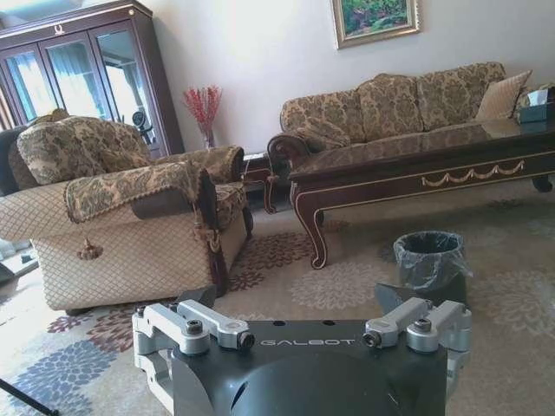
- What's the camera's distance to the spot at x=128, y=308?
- ~168.3 centimeters
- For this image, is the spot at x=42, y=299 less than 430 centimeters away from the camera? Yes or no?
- yes
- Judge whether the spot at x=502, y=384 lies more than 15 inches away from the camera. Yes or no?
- yes
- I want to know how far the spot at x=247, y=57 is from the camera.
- ~345.8 centimeters
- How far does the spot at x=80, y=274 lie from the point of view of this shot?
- ~162.0 centimeters
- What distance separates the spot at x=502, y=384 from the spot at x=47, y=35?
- ~412.6 centimeters
